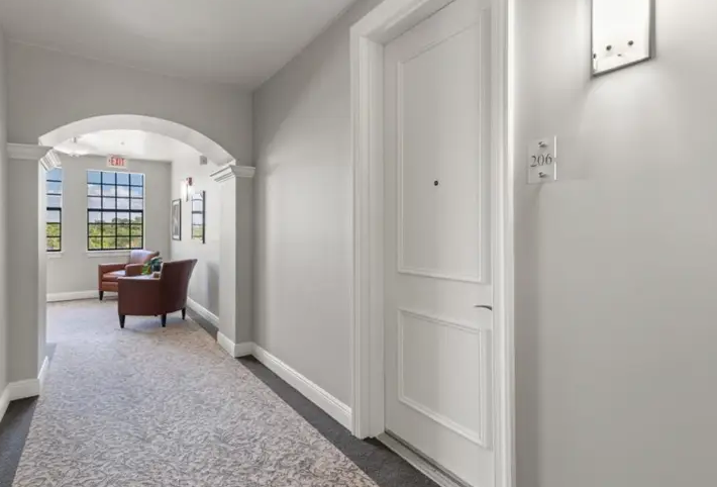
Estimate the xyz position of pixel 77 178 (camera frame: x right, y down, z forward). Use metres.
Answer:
(-5.09, -1.18, 7.60)

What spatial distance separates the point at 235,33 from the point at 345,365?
2.47 meters

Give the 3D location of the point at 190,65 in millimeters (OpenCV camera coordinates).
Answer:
(-1444, -1528, 3614)

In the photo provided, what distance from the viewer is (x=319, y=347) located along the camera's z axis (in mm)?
3087

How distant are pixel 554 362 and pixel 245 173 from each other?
3390 millimetres

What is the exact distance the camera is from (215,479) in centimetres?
213

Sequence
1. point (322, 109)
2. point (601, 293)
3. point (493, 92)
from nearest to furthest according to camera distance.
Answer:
point (601, 293) → point (493, 92) → point (322, 109)

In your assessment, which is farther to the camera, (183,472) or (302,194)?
(302,194)

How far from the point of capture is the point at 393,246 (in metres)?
2.53

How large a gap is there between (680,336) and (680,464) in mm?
350

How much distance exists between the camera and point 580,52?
1393mm

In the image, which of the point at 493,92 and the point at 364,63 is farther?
the point at 364,63

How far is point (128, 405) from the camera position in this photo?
301cm

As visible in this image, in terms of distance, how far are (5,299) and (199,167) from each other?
4057 millimetres

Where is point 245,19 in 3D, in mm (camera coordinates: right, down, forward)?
(-764, -1515, 2860)

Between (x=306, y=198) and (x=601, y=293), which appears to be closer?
(x=601, y=293)

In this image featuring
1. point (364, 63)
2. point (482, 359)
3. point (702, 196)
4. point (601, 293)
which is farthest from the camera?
point (364, 63)

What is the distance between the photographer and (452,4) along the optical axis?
2082 mm

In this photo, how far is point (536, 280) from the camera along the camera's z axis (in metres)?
1.53

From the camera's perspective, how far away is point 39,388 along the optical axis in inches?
127

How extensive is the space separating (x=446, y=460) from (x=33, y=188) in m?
3.47

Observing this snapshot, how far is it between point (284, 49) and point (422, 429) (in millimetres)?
2872

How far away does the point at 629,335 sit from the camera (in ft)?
4.24
